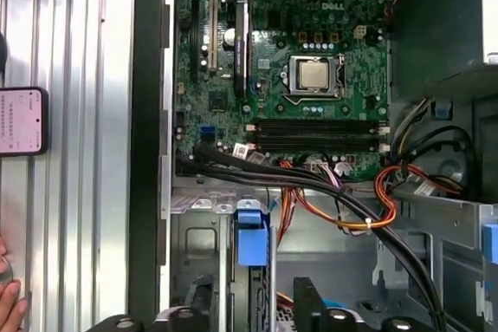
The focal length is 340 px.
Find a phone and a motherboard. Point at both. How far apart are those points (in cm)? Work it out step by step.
Phone: pixel (3, 121), depth: about 39.4 cm
Motherboard: pixel (300, 95), depth: about 39.3 cm
Difference in the image plane: about 34.6 cm
Depth difference = 39.4 - 39.3 = 0.1 cm
Distance = sqrt(difference in the image plane^2 + depth difference^2) = sqrt(34.6^2 + 0.1^2) = 34.6 cm
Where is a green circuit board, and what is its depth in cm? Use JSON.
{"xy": [313, 20], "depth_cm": 39.6}
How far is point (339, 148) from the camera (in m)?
0.389
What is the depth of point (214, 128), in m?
0.388
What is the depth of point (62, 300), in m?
0.402
